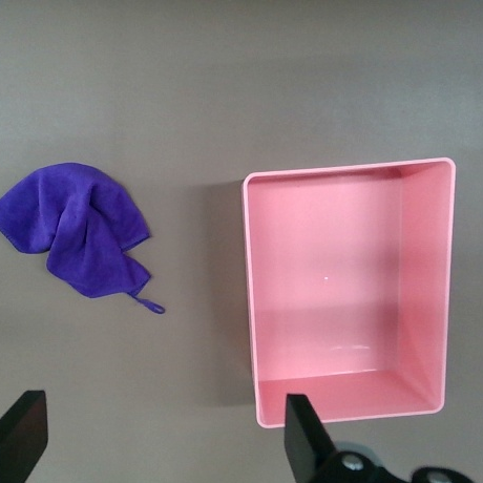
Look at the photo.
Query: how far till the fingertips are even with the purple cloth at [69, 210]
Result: approx. 38.1 cm
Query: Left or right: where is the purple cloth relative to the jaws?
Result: left
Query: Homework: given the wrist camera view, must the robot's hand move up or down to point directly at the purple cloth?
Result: up
